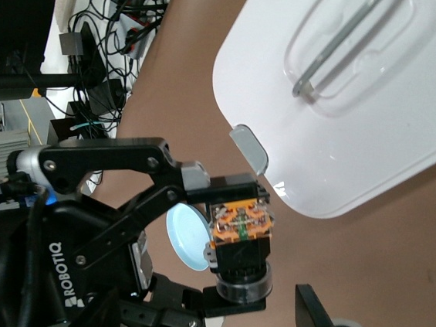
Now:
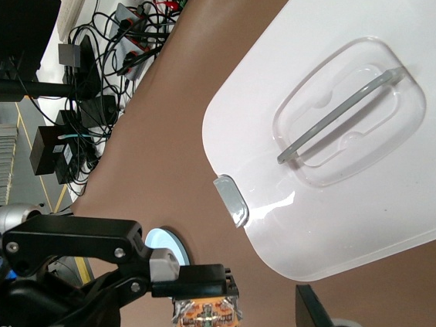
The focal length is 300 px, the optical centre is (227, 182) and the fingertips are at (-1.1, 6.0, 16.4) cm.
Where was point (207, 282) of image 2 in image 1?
[238, 186]
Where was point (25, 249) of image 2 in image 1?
[62, 166]
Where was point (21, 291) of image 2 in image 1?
[64, 209]
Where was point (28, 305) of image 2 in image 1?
[73, 221]
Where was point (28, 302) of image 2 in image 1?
[72, 219]
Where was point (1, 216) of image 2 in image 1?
[27, 158]
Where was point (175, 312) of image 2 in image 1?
[210, 218]
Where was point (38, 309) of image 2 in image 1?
[82, 224]
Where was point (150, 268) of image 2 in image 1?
[182, 177]
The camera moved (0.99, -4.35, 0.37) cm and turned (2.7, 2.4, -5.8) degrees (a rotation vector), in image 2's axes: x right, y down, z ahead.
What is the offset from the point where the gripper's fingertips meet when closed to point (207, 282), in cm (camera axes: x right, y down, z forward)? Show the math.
Match in image 1: (238, 186)
Lens distortion: small
Corrected for the turn = (238, 186) rotated by (-2.7, -2.4, 5.8) degrees = (224, 201)
Shift in y = 201 - 282 = -81 px
Pixels from centre = 201 - 182 = 19 px
Depth = (focal length * move down - pixels from centre * move ahead) / shift = (300 * (-4.35) - 19 * 0.37) / (-81) = (-1305 - 7.03) / (-81) = -1312.03 / (-81) = 16.2 cm
Right of the camera = (x - centre x) * depth / focal length = (207 - 227) * 16.2 / 300 = -1.1 cm
Down from the camera = (y - centre y) * depth / focal length = (282 - 182) * 16.2 / 300 = 5.4 cm
Offset = (right, down, depth) - fingertips = (-1.1, 5.4, 16.2) - (-1.1, 6.0, 16.4) = (0.0, -0.6, -0.2) cm
Would closing now pinch that exact spot? yes
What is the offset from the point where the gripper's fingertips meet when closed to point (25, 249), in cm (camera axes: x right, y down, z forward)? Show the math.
Match in image 1: (62, 166)
Lens distortion: small
Corrected for the turn = (62, 166) rotated by (-2.7, -2.4, 5.8) degrees = (48, 162)
Shift in y = 162 - 249 = -87 px
Pixels from centre = 162 - 182 = -20 px
Depth = (focal length * move down - pixels from centre * move ahead) / shift = (300 * (-4.35) - (-20) * 0.37) / (-87) = (-1305 - (-7.4)) / (-87) = -1297.6 / (-87) = 14.9 cm
Right of the camera ~ -10.2 cm
Down from the camera ~ 3.4 cm
Offset = (right, down, depth) - fingertips = (-10.2, 3.4, 14.9) - (-1.1, 6.0, 16.4) = (-9.1, -2.6, -1.5) cm
Would closing now pinch that exact spot? no
